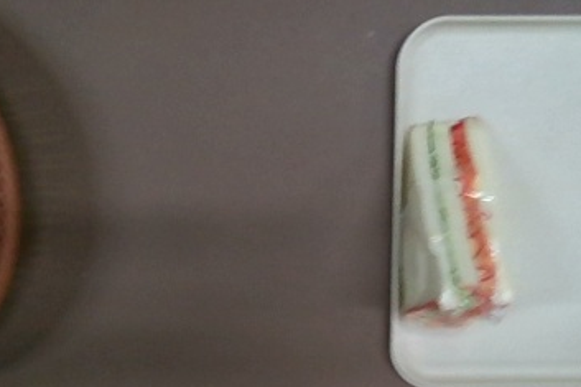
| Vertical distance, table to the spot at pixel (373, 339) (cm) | 0 |
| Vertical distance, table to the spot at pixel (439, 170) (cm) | 3 |
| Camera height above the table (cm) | 46 |
